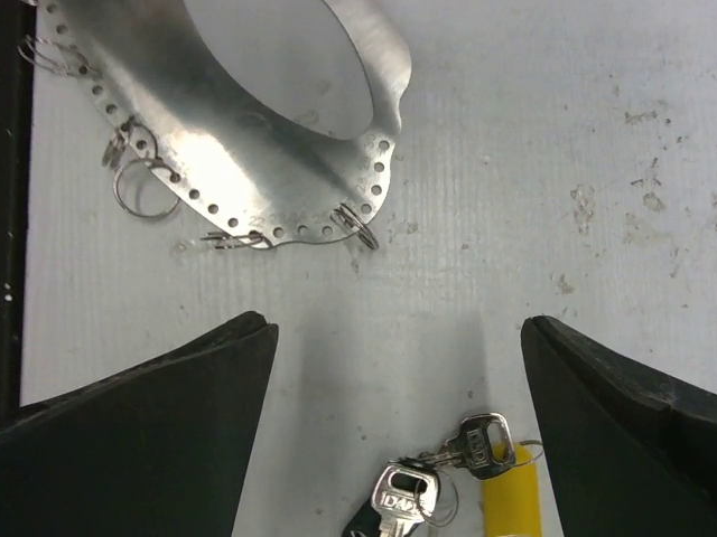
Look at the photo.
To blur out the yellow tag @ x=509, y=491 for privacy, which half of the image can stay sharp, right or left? Left.
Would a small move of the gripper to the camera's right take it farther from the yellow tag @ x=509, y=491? No.
